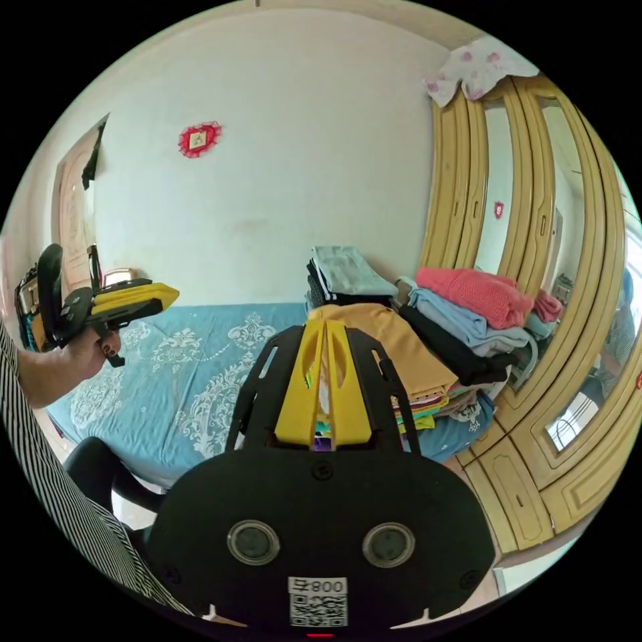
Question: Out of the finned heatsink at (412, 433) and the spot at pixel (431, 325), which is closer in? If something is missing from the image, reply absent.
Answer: absent

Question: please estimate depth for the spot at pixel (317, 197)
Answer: 1.154 m

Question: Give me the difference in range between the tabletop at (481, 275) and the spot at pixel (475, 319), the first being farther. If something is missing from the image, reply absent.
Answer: absent

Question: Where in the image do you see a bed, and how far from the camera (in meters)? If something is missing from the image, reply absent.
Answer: (200, 374), 0.798 m

